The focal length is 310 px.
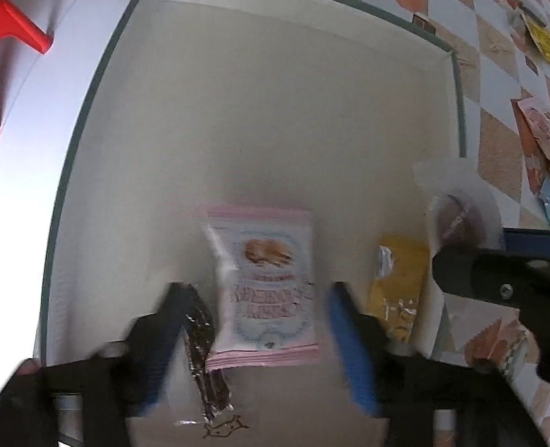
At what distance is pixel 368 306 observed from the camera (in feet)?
0.547

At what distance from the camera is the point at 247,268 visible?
0.124 meters

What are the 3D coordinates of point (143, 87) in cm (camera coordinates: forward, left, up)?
(15.3, 7.5, 7.8)

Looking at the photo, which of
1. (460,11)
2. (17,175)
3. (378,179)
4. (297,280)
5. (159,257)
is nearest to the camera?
(297,280)

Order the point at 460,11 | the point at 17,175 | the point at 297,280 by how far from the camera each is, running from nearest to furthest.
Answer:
the point at 297,280, the point at 460,11, the point at 17,175

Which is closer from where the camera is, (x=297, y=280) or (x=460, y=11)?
(x=297, y=280)

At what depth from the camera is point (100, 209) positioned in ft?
0.478

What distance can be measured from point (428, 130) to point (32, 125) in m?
0.919

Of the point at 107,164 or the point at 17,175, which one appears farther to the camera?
the point at 17,175

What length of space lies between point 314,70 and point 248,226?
0.113 metres

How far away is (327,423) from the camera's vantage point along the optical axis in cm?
15.9

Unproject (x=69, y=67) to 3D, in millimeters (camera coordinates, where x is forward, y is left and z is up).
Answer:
(656, 583, 445)

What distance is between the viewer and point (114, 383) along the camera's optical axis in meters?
0.062

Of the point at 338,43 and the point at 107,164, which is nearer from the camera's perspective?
the point at 107,164

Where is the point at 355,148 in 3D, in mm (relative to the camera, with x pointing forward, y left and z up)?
(173, -47, 43)

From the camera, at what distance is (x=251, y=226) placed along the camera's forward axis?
124mm

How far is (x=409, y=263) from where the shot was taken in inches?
6.54

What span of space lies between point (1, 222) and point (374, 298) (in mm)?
926

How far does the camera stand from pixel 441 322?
0.157m

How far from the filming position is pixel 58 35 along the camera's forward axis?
0.647 metres

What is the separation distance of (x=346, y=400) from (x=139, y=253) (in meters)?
0.147

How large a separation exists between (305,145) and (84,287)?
0.478 feet

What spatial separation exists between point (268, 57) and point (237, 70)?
2.2cm
